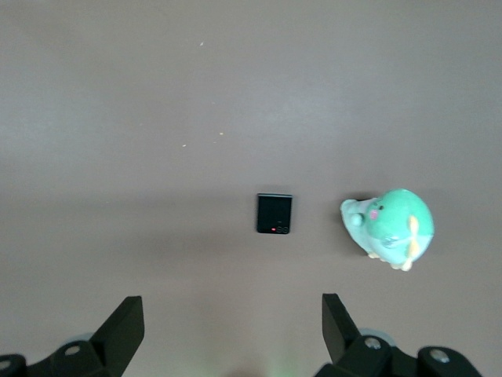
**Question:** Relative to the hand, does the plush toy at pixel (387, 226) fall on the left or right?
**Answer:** right

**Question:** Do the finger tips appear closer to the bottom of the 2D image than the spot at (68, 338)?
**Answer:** no

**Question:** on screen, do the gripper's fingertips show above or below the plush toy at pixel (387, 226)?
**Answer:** below

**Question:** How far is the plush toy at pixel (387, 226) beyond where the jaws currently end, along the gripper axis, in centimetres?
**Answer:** 31

